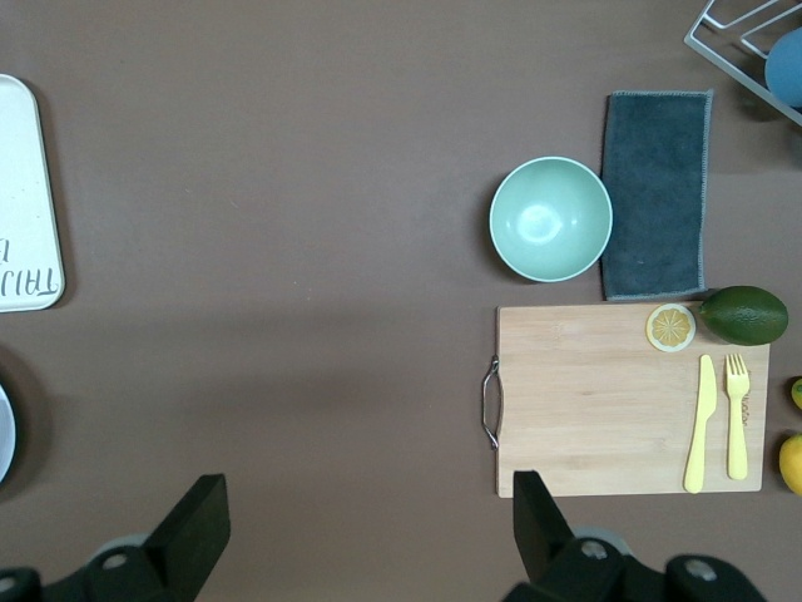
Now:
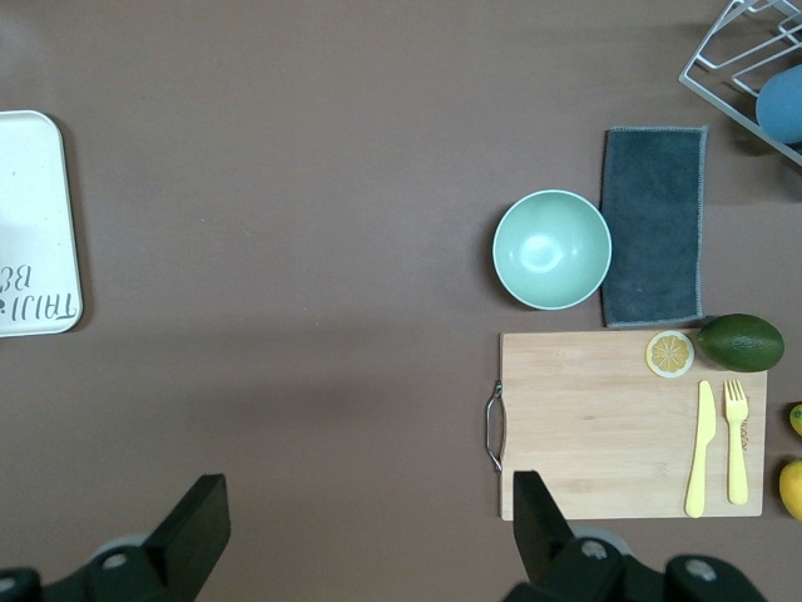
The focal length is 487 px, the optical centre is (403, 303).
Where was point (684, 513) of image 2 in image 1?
[683, 489]
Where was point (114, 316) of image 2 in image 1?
[98, 292]
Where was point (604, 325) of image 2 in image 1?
[604, 298]
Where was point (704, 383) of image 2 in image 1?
[706, 357]
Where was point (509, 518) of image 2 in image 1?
[506, 496]
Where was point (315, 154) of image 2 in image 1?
[304, 121]
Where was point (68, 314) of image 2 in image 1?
[49, 289]
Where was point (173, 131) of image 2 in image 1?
[155, 97]
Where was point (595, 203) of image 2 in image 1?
[596, 171]
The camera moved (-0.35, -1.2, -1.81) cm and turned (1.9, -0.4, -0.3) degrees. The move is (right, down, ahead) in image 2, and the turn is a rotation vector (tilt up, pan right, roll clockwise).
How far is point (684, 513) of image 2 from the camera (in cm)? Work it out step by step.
In image 1: (683, 489)
Lens distortion: small
With the camera's turn undone = (683, 489) rotated by (-1.9, 0.4, 0.3) degrees = (690, 510)
Parallax in x = 690 - 684 = 6 px, too small to triangulate
Depth ≈ 60.4 cm
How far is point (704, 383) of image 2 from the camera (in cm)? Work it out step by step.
In image 1: (706, 357)
Lens distortion: small
With the camera's turn undone = (706, 357) rotated by (-1.9, 0.4, 0.3) degrees = (712, 375)
Parallax in x = 712 - 704 = 8 px, too small to triangulate
Depth ≈ 59.2 cm
